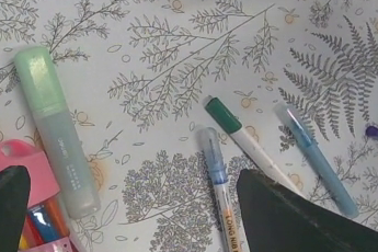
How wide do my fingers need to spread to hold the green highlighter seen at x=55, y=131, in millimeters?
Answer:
24 millimeters
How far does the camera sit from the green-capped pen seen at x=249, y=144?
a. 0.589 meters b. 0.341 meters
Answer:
b
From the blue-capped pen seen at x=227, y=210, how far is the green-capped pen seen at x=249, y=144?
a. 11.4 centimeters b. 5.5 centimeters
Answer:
b
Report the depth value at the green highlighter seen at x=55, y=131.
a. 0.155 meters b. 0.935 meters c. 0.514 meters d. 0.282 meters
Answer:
d
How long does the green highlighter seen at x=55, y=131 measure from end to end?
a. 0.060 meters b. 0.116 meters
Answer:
b
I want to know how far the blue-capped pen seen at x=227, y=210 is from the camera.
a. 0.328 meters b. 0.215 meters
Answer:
a
